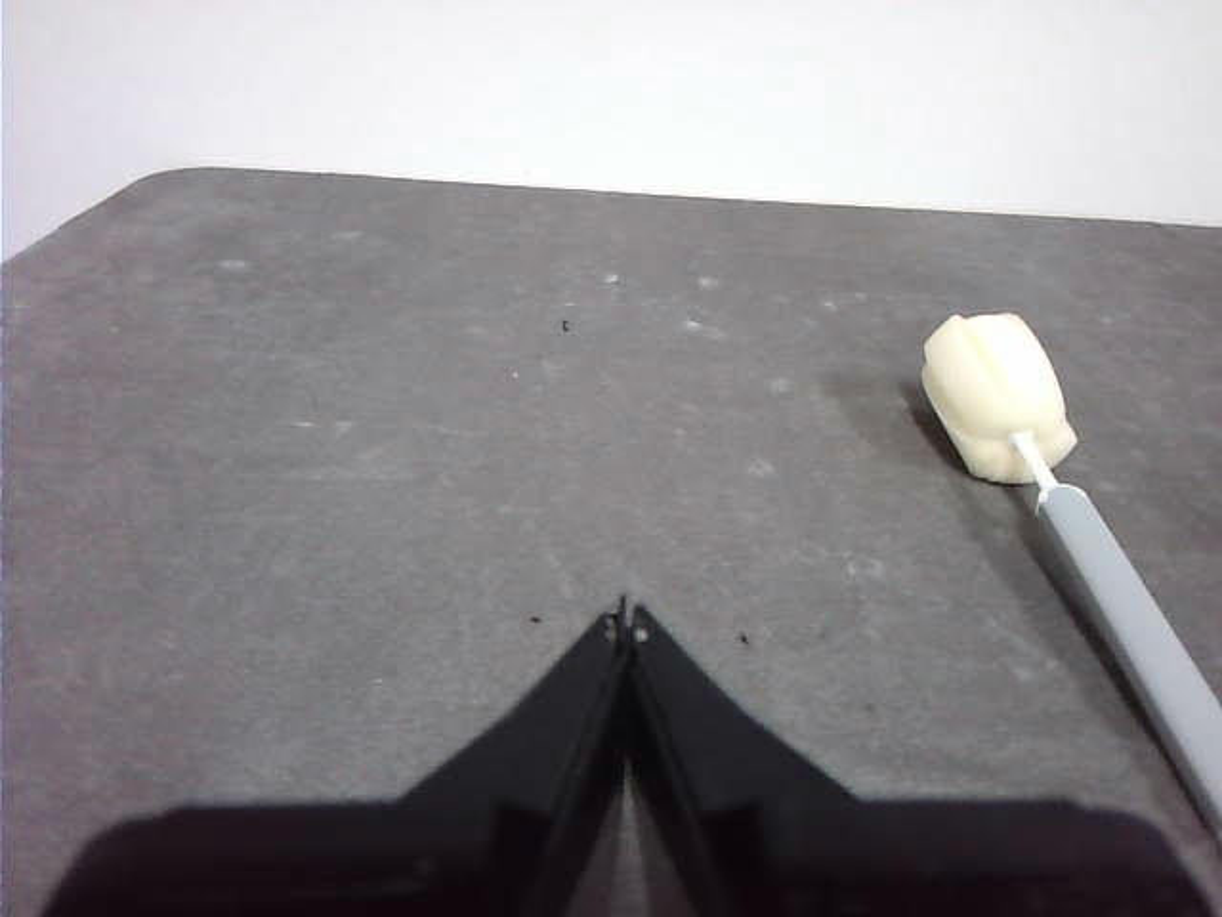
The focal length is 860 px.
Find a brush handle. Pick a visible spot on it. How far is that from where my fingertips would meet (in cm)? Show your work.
Where the fingertips would meet: at (624, 635), depth ≈ 13.3 cm
Brush handle: at (1180, 705), depth ≈ 26.5 cm
Forward = object depth − fingertip depth = 26.5 − 13.3 = 13.2 cm
Right of the fingertips ≈ 16.9 cm
Down from the fingertips ≈ 4.8 cm
Distance = √(forward² + right² + down²) = √(13.2² + 16.9² + 4.8²) = 22.0 cm
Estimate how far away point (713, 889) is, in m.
0.071
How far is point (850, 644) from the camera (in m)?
0.299
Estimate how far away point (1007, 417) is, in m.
0.371
